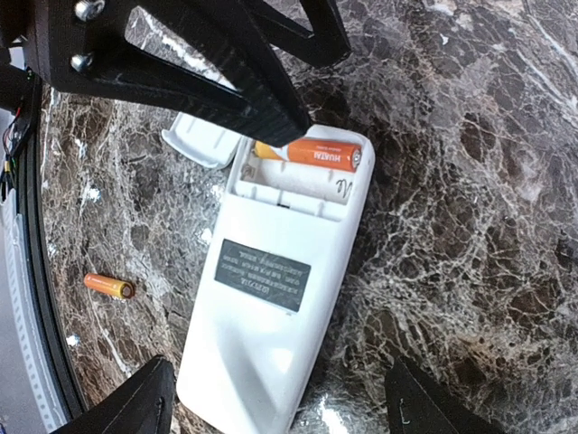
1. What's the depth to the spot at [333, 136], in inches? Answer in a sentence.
Along the camera's viewing axis, the spot at [333, 136] is 4.3 inches out.
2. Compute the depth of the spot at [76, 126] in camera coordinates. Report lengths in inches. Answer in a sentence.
The camera sees the spot at [76, 126] at a depth of 8.9 inches.
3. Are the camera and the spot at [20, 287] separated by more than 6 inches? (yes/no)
yes
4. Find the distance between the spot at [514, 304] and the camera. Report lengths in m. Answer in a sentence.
Relative to the camera, the spot at [514, 304] sits at a depth of 0.086 metres.
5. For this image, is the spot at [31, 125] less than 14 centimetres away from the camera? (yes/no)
no
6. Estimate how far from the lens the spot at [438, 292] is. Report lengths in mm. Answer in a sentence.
The spot at [438, 292] is at a depth of 99 millimetres.
